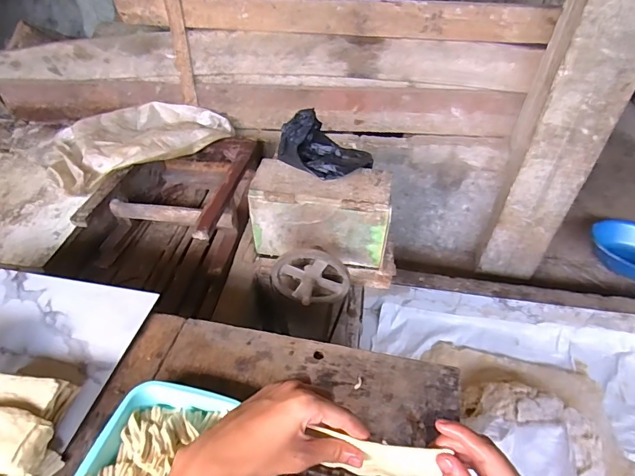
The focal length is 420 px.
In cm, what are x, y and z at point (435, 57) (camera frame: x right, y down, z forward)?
(46.4, -71.2, 165.5)

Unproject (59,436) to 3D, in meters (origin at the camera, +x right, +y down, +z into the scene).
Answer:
(-0.408, 0.313, 0.662)

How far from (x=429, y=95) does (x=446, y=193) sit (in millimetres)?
433

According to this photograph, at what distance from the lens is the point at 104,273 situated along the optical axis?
142.0 cm

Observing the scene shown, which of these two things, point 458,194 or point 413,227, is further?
point 413,227

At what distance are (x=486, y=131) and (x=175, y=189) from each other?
130.5 centimetres

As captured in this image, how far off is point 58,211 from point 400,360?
1.275 m

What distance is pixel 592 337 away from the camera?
5.498 ft

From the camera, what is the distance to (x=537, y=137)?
1463 mm

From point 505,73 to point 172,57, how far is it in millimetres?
1274

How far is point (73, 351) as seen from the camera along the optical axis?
2.590 ft

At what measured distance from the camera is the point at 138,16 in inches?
61.46

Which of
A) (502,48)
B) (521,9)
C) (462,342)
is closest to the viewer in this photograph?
(521,9)

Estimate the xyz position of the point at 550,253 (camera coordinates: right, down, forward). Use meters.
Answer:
(1.198, 0.081, 2.158)

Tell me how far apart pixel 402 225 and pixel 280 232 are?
3.529 ft

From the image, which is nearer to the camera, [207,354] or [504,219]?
[207,354]

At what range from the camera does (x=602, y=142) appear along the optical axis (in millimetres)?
1419

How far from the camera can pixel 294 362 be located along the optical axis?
76.8 centimetres

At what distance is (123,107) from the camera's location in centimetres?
181.6

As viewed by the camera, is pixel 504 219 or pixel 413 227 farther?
pixel 413 227

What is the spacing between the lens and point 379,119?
1738 millimetres

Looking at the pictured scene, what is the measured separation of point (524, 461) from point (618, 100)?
1139 millimetres

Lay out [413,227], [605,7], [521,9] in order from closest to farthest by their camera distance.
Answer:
[605,7], [521,9], [413,227]
